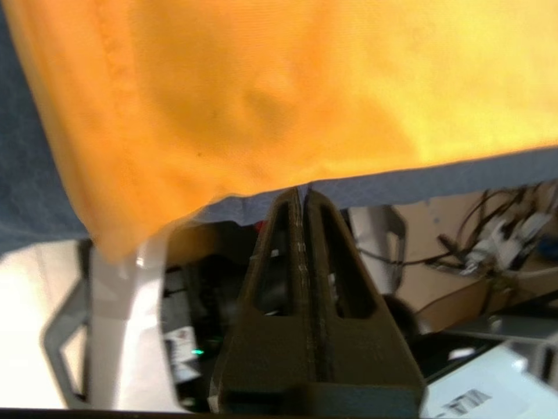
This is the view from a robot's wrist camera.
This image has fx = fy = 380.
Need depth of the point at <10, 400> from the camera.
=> 676mm
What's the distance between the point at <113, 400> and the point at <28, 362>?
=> 290mm
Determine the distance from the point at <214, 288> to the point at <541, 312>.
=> 408mm
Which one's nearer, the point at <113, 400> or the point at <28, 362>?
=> the point at <113, 400>
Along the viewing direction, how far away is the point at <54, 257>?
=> 631mm
